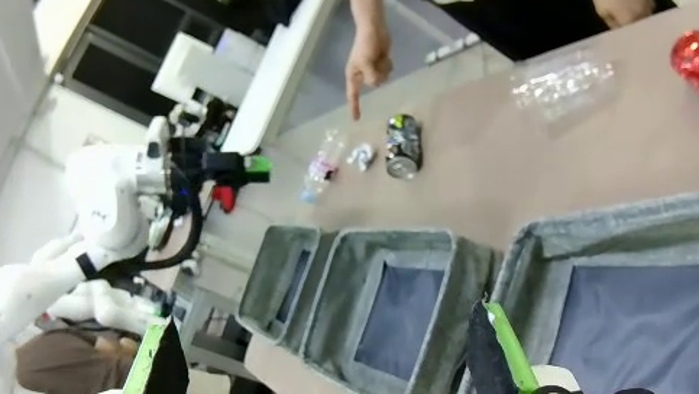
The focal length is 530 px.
Question: Can you see whether the dark can at (403, 138) or the bottle is farther from the camera? Tell me briefly.
Answer: The bottle, by depth.

Question: what is distance between the bottle at (322, 170) and the dark can at (403, 138)
Tell me briefly.
Answer: Somewhere around 30.5 cm.

Question: Quick check: the dark can at (403, 138) wider than 3 cm? Answer yes or no.
Answer: Yes

